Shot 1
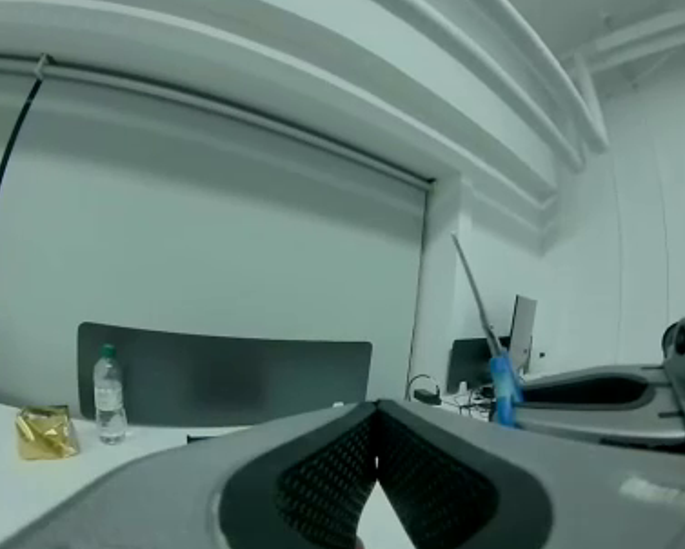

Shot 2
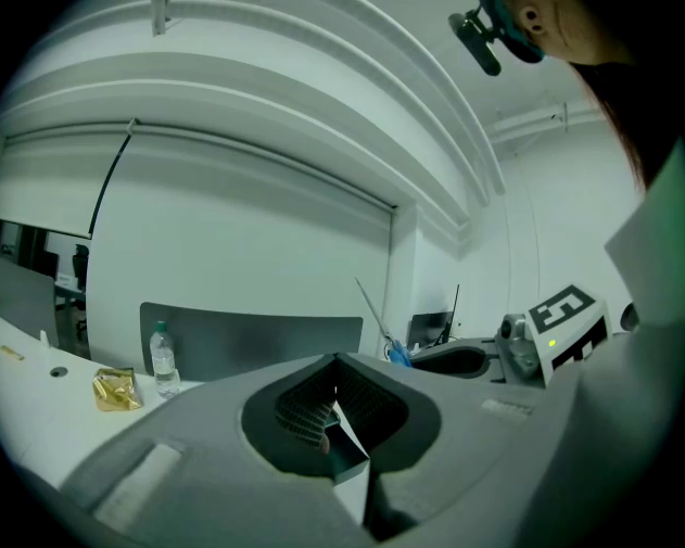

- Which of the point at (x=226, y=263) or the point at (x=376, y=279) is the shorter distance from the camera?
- The point at (x=226, y=263)
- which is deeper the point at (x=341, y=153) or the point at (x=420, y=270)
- The point at (x=420, y=270)
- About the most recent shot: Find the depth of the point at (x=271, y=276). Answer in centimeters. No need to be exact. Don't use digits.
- Seventy-six centimetres
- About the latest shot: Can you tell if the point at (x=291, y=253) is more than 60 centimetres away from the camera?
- Yes
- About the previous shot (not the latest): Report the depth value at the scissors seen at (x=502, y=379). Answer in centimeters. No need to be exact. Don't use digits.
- Fourteen centimetres
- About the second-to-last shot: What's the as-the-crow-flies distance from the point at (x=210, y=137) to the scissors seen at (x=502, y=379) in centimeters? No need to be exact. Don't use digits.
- One hundred thirteen centimetres
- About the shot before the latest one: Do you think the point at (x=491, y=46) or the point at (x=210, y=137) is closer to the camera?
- The point at (x=210, y=137)
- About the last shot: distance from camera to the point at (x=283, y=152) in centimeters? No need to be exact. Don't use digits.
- Seventy-six centimetres
